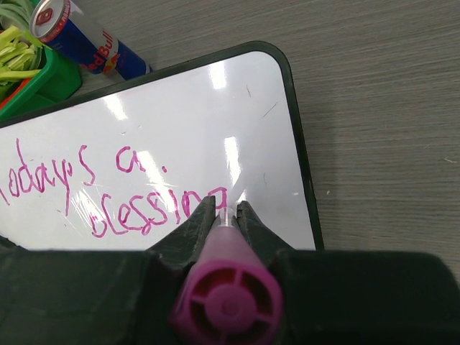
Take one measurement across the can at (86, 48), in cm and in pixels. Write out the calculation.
True size ~ 4.7 cm
Endpoints: (76, 62), (102, 27)
Size in pixels = sqrt((102 - 76)**2 + (62 - 27)**2) = 44 px
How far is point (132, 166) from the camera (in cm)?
20.6
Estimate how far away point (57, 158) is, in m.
0.219
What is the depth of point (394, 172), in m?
0.235
